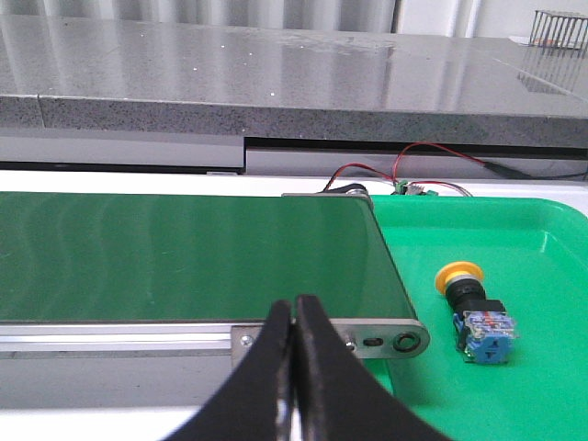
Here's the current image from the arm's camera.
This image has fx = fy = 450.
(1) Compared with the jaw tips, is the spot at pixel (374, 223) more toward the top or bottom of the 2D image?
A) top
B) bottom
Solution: A
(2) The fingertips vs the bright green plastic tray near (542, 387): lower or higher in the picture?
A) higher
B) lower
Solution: A
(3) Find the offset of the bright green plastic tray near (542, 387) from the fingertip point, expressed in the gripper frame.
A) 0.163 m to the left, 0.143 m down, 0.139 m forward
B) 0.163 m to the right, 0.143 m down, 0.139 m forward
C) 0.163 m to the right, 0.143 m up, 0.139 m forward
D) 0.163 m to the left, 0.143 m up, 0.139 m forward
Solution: B
